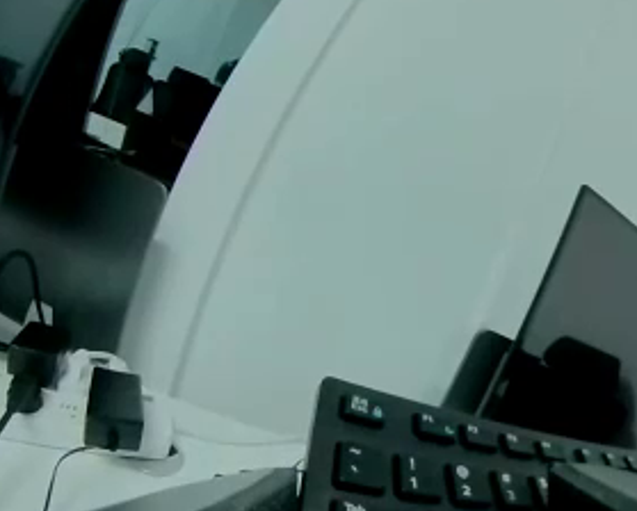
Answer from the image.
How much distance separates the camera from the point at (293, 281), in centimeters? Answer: 53.9 cm
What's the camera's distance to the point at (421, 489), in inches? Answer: 3.5 in
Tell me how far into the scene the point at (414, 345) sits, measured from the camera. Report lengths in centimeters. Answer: 55.1 cm
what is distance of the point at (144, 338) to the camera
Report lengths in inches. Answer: 20.3 in
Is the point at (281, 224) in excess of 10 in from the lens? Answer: Yes
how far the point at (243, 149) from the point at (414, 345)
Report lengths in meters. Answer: 0.411 m
